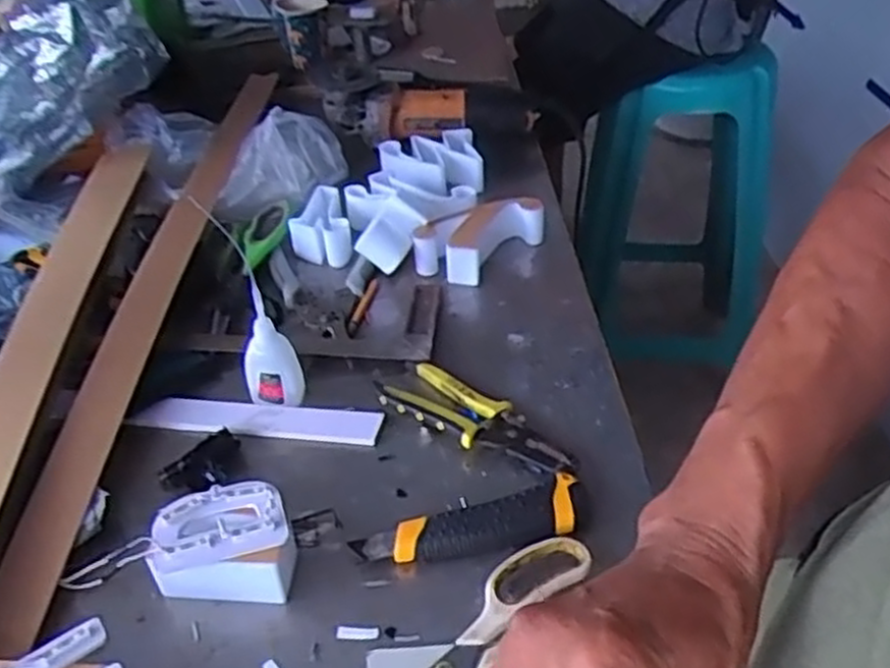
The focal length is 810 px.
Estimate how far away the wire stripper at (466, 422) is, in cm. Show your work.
Endpoints: (383, 380), (572, 473)
Physical size: about 16.3 cm
Size in pixels = sqrt((572 - 383)^2 + (473 - 380)^2) = 211 px
Depth = focal length * physical size / size in pixels = 810 * 16.3 / 211 = 62.6 cm
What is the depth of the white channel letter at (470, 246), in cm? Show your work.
Endpoints: (415, 268), (544, 220)
Physical size: about 13.8 cm
Size in pixels = sqrt((544 - 415)^2 + (268 - 220)^2) = 138 px
Depth = focal length * physical size / size in pixels = 810 * 13.8 / 138 = 81.0 cm
